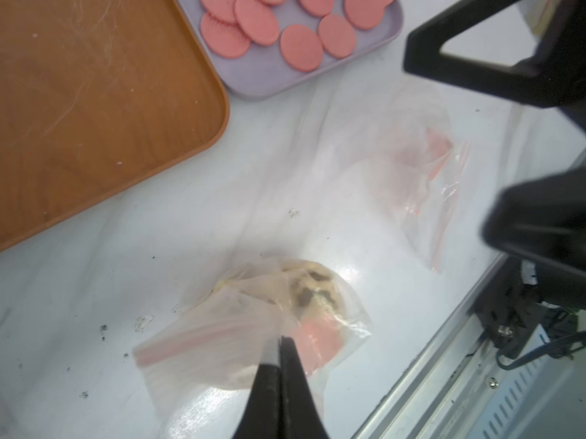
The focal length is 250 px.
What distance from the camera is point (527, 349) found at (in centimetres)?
29.1

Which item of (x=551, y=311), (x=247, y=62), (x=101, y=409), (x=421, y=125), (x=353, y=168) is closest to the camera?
(x=101, y=409)

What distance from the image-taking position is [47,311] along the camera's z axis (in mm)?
153

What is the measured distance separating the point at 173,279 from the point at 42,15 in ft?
0.656

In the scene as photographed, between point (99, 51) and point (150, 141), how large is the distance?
0.237 ft

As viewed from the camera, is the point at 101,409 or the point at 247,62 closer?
the point at 101,409

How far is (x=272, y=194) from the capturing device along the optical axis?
0.212m

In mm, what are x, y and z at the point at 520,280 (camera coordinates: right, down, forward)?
(255, 64, 291)

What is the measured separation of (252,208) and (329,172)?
8.0 centimetres

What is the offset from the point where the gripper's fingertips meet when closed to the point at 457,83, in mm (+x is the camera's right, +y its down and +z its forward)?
(77, -105, 15)

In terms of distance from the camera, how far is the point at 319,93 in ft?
0.777

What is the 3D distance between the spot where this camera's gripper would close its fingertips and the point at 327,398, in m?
0.152

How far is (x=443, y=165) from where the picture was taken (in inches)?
11.12

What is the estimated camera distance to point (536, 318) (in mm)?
288

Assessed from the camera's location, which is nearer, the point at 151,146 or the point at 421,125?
the point at 151,146

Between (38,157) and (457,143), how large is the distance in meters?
0.389

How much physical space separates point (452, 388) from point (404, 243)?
0.144m

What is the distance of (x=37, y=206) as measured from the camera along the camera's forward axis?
6.10 inches

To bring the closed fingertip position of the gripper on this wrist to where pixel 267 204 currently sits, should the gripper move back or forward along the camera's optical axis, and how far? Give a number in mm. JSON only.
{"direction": "forward", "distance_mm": 113}

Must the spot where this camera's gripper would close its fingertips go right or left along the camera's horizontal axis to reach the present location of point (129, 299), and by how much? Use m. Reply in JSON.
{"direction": "left", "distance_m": 0.111}

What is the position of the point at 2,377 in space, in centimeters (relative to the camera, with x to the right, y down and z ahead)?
(-17.7, 9.0, 14.4)

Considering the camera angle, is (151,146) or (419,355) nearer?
(151,146)

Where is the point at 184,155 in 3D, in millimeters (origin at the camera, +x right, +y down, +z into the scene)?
(-81, -45, 178)

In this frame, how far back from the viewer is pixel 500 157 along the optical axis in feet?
1.036

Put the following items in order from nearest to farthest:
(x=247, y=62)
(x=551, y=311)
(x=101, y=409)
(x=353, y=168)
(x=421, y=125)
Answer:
1. (x=101, y=409)
2. (x=247, y=62)
3. (x=353, y=168)
4. (x=421, y=125)
5. (x=551, y=311)

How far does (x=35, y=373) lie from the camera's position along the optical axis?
149 millimetres

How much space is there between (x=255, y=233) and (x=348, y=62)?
7.45 inches
